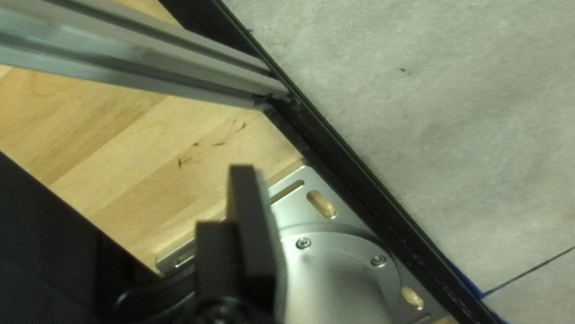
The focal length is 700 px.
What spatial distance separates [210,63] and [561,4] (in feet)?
0.724

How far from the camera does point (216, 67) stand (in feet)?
0.947

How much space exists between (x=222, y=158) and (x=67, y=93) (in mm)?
104

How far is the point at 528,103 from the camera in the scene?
44.5 centimetres

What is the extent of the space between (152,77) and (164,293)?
9.38 inches

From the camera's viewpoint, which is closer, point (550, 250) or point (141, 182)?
point (141, 182)

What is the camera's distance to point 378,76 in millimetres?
415

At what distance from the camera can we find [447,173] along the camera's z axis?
468 millimetres

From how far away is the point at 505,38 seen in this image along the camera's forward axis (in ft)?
1.363

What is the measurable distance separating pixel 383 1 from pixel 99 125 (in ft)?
0.563

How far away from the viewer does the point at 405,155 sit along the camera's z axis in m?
0.453

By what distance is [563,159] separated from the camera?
18.77 inches

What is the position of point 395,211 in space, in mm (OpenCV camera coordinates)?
(68, 32, 473)

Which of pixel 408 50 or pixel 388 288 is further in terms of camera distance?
pixel 388 288

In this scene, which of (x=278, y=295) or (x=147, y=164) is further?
(x=147, y=164)

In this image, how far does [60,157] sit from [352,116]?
6.92 inches

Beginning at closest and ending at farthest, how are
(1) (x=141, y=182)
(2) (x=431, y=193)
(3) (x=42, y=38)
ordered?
(3) (x=42, y=38), (1) (x=141, y=182), (2) (x=431, y=193)

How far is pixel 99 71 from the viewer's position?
0.219 metres

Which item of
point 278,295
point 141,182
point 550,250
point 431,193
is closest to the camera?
point 278,295

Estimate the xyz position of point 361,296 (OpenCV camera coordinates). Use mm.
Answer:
(43, 82, 442)

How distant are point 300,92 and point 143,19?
0.182 metres

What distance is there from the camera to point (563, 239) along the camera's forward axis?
522 millimetres

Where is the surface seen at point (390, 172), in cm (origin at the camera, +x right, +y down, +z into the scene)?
(6.3, 0.7, 45.9)
